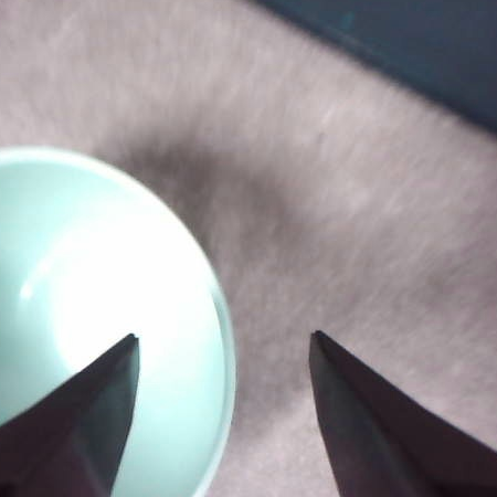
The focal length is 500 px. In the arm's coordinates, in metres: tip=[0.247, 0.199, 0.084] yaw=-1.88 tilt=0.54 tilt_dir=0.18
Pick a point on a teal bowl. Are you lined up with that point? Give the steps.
Teal bowl: at (30, 256)
Where the gripper would land: (267, 328)
Gap right in the image ≈ -0.090 m
Gap up in the image ≈ 0.026 m
Image right, in the arm's axes = (cos(yaw), sin(yaw)) = (cos(-1.88), sin(-1.88)) = (-0.304, -0.953)
Image up, in the arm's axes = (-sin(yaw), cos(yaw)) = (0.953, -0.304)
Move = gap right · image right + gap up · image up = -0.090 · (-0.304, -0.953) + 0.026 · (0.953, -0.304) = (0.052, 0.078) m
Target = tip + move = (0.247, 0.199) + (0.052, 0.078) = (0.299, 0.277) m
Distance to move = √(0.052² + 0.078²) = 0.094 m
Lined up (within 0.02 m)? 0.094 ≥ 0.02, so no
